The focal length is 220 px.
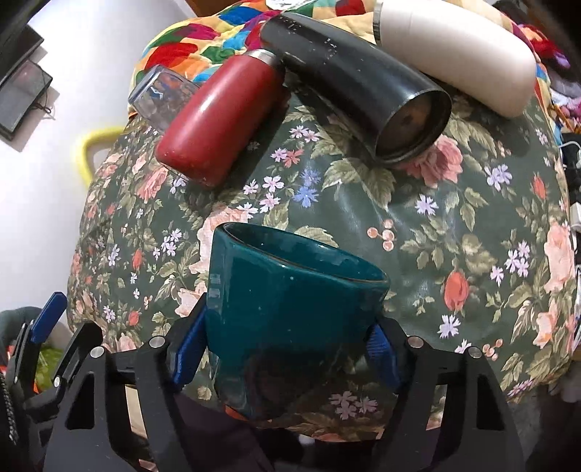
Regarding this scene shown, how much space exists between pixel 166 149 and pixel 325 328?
0.467 ft

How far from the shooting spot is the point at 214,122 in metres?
0.130

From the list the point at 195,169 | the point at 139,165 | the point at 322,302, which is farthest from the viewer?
the point at 139,165

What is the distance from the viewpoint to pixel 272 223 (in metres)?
0.149

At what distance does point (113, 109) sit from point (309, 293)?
164.0cm

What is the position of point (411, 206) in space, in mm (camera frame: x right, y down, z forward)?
(78, -20, 119)

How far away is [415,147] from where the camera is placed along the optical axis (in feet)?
0.390

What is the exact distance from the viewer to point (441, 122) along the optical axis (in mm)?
99

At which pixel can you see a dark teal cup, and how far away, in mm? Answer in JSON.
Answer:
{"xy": [287, 312], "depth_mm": 62}

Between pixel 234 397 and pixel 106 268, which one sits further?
pixel 106 268

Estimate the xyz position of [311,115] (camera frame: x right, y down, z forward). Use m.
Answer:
(0.022, -0.100, 0.160)

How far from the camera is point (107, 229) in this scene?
11.50 inches

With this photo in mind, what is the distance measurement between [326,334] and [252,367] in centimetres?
3.0

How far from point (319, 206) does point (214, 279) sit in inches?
3.44

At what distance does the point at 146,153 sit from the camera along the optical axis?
0.820ft

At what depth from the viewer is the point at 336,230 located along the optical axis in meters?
0.132

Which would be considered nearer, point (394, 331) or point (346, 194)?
point (394, 331)

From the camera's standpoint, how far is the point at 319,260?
11.7 centimetres
